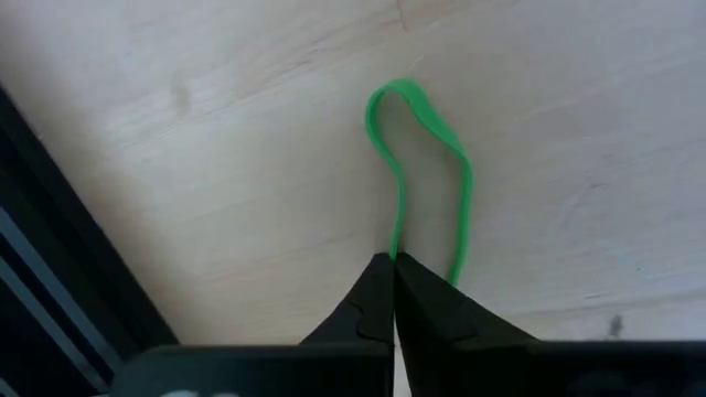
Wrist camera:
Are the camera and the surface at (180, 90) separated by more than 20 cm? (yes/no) no
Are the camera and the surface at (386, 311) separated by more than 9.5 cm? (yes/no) no
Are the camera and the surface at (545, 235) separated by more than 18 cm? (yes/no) no
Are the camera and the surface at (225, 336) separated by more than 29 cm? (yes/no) no
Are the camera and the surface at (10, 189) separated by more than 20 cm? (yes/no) no
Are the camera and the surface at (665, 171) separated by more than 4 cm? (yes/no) yes
